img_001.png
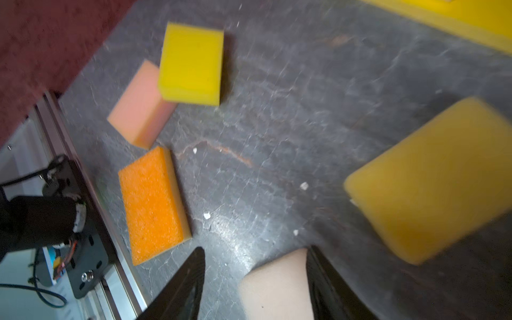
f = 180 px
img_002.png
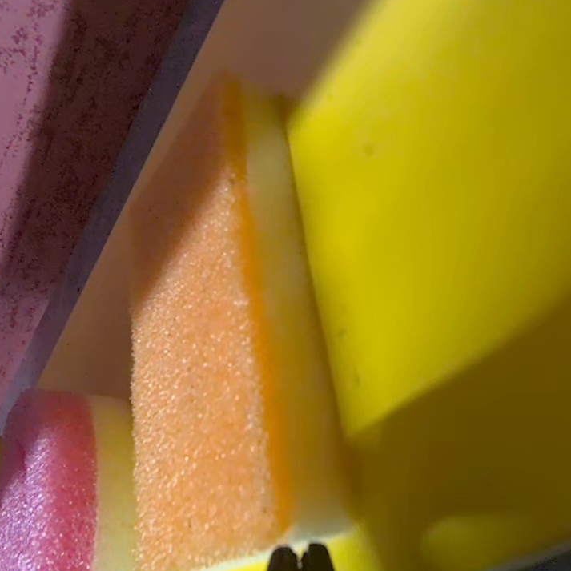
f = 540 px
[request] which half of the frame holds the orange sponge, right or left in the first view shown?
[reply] left
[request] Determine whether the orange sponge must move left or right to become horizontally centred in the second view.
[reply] right
